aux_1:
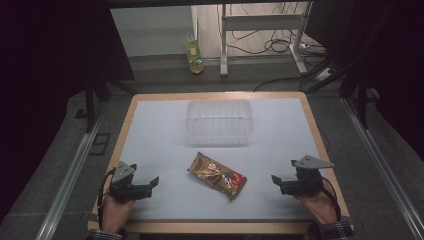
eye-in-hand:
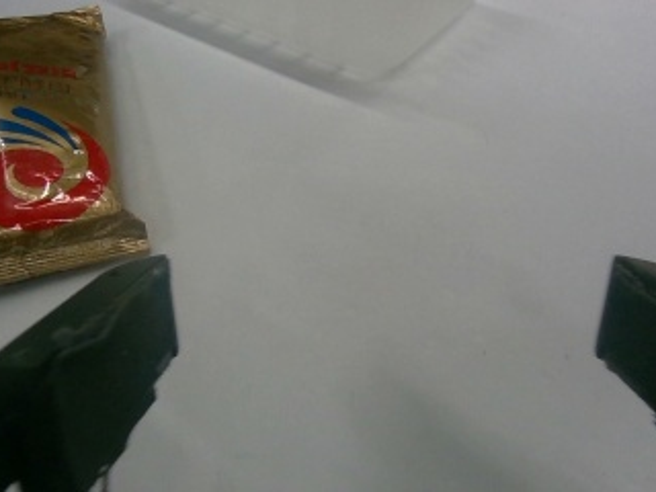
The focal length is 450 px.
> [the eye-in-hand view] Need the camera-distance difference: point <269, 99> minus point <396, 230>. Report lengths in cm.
5.9 cm
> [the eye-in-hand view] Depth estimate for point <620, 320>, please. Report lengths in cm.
8.1 cm
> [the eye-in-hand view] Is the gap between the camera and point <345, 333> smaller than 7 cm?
No
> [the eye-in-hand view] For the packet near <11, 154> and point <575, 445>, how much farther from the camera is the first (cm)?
3.8 cm
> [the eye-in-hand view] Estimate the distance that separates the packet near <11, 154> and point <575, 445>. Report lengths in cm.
22.0 cm
